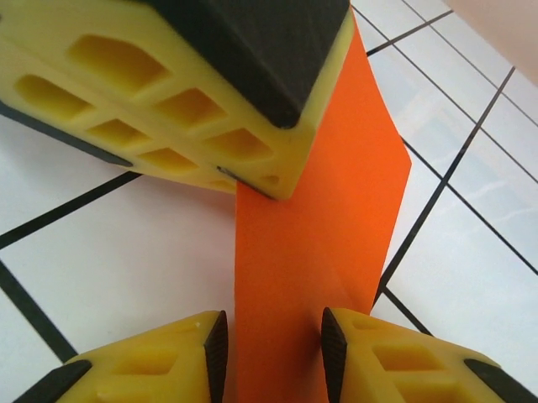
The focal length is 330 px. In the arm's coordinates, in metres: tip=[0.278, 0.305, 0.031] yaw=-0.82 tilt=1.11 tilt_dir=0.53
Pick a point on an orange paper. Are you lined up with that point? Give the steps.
Orange paper: at (281, 260)
Where the gripper would land if lowered straight down: (276, 327)
Offset right in the image ≈ -0.002 m
Offset up in the image ≈ 0.015 m
Image right, in the arm's axes = (cos(yaw), sin(yaw)) = (cos(-0.82), sin(-0.82)) = (0.682, -0.731)
Image up, in the arm's axes = (-sin(yaw), cos(yaw)) = (0.731, 0.682)
Move = offset right × image right + offset up × image up = -0.002 × (0.682, -0.731) + 0.015 × (0.731, 0.682) = (0.010, 0.012) m
Target = tip + move = (0.278, 0.305) + (0.010, 0.012) = (0.288, 0.317) m
Length of the move = √(0.010² + 0.012²) = 0.016 m
Lined up (within 0.02 m)? 0.016 < 0.02, so yes
